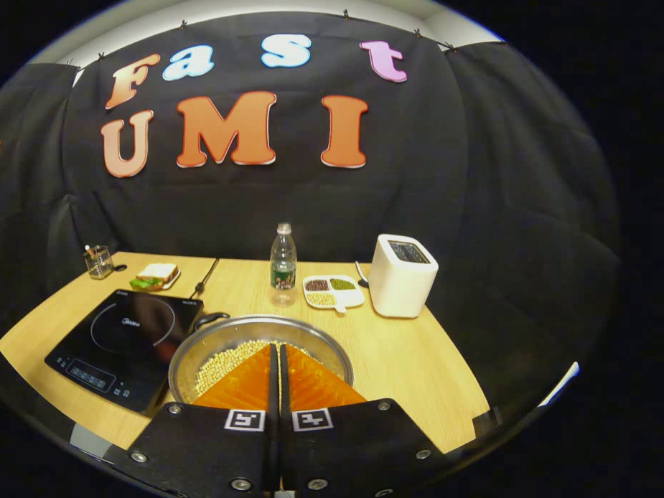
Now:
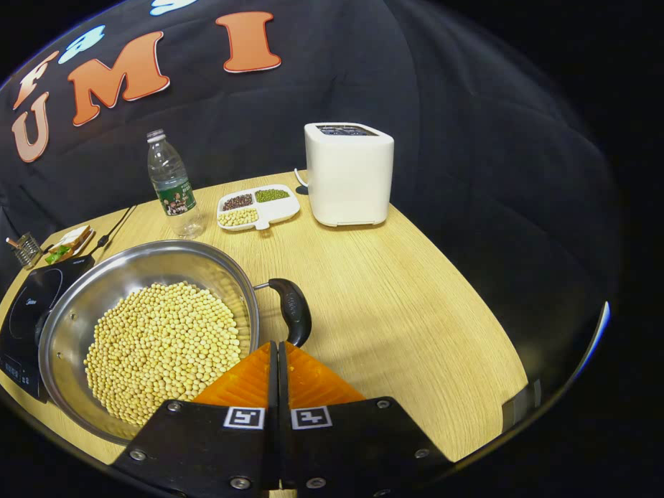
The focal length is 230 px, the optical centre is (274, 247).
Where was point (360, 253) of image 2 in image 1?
[399, 336]
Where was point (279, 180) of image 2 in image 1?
[345, 270]
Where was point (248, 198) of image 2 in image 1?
[325, 283]
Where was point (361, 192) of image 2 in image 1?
[408, 297]
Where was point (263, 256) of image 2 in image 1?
[338, 330]
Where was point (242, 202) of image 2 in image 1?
[320, 286]
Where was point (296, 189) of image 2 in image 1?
[358, 282]
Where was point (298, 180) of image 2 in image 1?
[359, 273]
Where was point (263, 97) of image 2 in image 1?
[345, 195]
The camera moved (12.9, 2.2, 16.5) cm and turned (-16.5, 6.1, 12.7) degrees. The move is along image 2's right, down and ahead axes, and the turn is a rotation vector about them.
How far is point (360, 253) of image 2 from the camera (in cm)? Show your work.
Same point in image 1: (399, 336)
Lens distortion: too large to triangulate
Depth: about 30.8 cm
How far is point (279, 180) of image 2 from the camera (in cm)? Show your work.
Same point in image 1: (345, 270)
Lens distortion: too large to triangulate
Depth: about 56.5 cm
